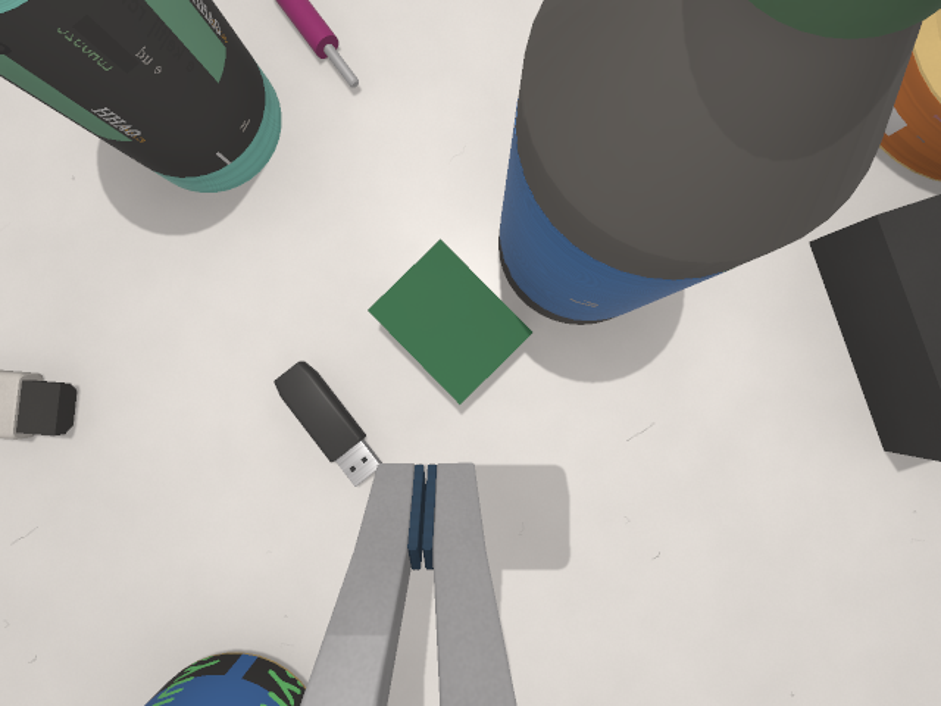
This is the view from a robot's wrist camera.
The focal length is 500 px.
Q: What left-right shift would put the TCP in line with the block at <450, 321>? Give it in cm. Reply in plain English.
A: Something like 0.4 cm right.
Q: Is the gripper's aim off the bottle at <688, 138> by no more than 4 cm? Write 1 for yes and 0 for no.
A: 0
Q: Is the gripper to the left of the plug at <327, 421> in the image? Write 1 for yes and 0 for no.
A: 0
